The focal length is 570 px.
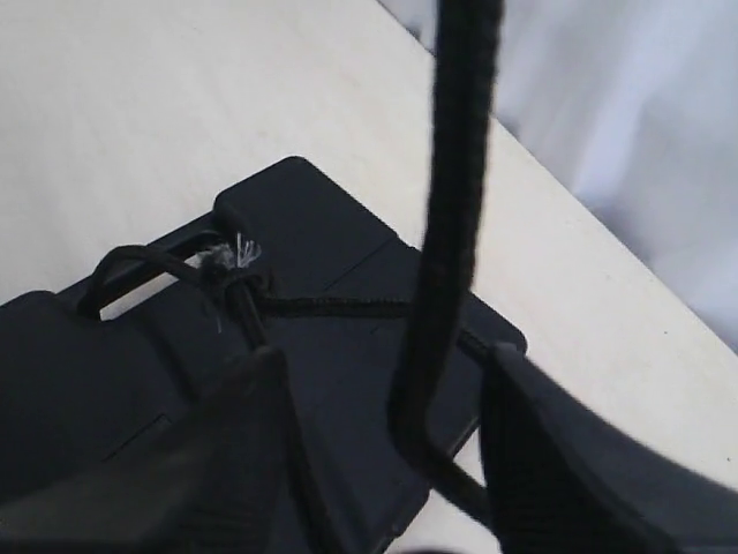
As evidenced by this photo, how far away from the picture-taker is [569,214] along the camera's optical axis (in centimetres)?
53.2

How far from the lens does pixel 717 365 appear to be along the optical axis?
45.6cm

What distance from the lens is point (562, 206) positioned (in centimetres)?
53.8

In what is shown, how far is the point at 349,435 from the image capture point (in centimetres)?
28.6

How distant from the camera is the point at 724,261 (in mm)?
460

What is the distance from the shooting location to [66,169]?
1.427ft

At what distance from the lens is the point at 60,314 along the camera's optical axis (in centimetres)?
29.4

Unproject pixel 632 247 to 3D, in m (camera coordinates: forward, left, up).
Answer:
(0.525, -0.243, 0.007)

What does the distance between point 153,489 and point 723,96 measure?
479mm

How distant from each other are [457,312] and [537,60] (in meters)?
0.50

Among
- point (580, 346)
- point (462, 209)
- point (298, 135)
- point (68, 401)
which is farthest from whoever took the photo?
point (298, 135)

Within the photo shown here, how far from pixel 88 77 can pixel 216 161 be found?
146 mm

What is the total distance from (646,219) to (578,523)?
49.1 cm

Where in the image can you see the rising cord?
(461,139)

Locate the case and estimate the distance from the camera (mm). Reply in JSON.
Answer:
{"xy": [336, 266], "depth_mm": 357}

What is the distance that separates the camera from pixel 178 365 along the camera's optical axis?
29.0cm

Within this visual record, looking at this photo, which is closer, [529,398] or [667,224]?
[529,398]

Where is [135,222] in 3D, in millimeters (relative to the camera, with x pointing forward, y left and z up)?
(417, 169, 24)

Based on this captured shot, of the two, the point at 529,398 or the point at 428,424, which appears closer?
the point at 529,398
